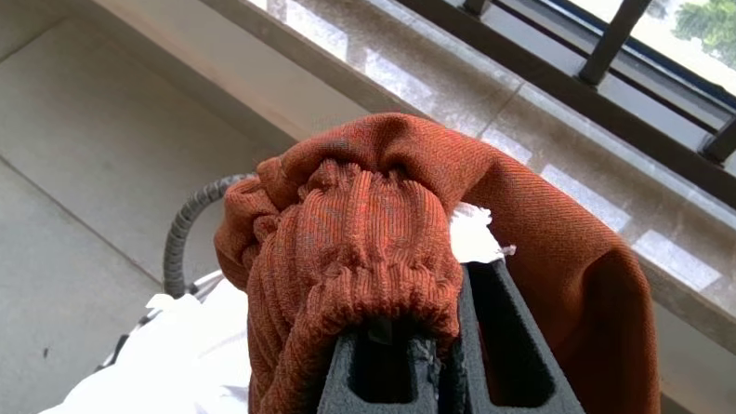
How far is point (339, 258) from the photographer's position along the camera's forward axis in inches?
3.65

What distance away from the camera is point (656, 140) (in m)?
0.541

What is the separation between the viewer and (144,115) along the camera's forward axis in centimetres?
88.9

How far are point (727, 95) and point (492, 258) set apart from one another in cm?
57.3

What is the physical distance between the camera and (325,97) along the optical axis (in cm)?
69.0

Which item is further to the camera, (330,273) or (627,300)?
(627,300)

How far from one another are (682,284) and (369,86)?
346 mm

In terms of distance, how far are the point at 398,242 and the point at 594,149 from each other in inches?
21.51

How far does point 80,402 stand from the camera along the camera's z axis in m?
0.363

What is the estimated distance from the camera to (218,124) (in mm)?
892

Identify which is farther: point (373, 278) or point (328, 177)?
point (328, 177)

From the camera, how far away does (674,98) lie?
55.8 cm

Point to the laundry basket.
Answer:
[184, 226]

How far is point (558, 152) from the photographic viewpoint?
1.924ft

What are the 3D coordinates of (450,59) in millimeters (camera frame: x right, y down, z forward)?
(85, -151, 630)

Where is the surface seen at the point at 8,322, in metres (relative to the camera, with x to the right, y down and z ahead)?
(-0.432, 0.139, 0.728)

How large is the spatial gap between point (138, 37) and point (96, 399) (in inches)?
26.14

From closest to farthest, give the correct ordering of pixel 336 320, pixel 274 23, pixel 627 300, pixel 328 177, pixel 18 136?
pixel 336 320 < pixel 328 177 < pixel 627 300 < pixel 274 23 < pixel 18 136
